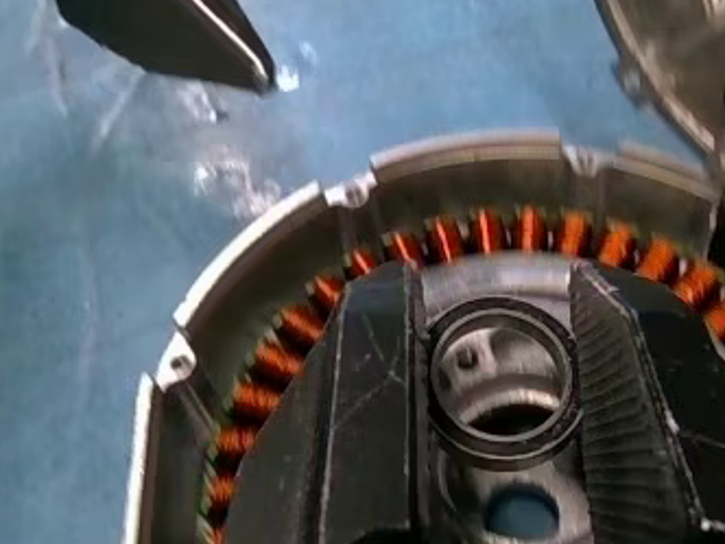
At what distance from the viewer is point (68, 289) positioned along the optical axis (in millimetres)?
176

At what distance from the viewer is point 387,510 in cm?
6.3

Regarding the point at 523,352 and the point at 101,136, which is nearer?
the point at 523,352

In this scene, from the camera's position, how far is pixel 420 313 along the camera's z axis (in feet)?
0.289

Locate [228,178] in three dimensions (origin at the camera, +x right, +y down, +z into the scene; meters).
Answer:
(-0.028, -0.020, 0.185)

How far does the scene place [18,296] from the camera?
0.176 meters

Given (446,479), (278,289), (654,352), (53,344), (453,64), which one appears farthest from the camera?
(453,64)

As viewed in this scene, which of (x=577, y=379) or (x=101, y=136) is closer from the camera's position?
(x=577, y=379)

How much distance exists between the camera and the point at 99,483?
5.89 inches

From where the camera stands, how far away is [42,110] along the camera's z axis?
0.209 metres

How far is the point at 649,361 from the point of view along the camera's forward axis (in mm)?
77

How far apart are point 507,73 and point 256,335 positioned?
101mm

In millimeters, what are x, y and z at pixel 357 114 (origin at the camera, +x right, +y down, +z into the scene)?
(-1, -36, 193)

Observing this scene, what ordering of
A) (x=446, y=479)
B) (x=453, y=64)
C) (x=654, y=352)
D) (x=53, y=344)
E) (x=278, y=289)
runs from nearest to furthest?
(x=654, y=352) → (x=446, y=479) → (x=278, y=289) → (x=53, y=344) → (x=453, y=64)

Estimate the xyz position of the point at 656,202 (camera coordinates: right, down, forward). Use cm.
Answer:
(4.3, -1.0, 12.4)

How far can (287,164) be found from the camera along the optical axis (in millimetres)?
186

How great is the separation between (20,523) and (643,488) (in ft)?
0.369

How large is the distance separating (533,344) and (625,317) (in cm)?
2.2

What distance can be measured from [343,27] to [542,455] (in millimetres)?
144

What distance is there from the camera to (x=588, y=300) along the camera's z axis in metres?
0.094

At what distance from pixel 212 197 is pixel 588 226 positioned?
8.6 centimetres

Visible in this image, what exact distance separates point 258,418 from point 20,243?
3.65 inches

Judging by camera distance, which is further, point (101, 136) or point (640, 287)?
point (101, 136)
